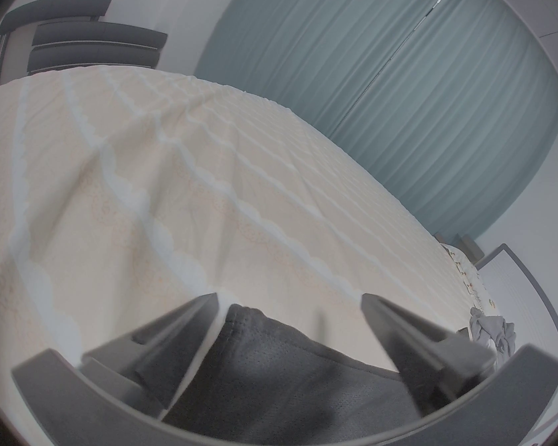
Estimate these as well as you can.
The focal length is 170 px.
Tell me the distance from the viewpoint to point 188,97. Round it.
Depth: 26 centimeters.
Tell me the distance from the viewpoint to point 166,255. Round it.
Depth: 9 centimeters.
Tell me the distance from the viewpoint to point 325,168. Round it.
Depth: 40 centimeters.
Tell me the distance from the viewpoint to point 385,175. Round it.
Depth: 120 centimeters.
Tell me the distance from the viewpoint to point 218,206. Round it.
Depth: 14 centimeters.
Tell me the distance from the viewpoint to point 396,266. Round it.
Depth: 25 centimeters.
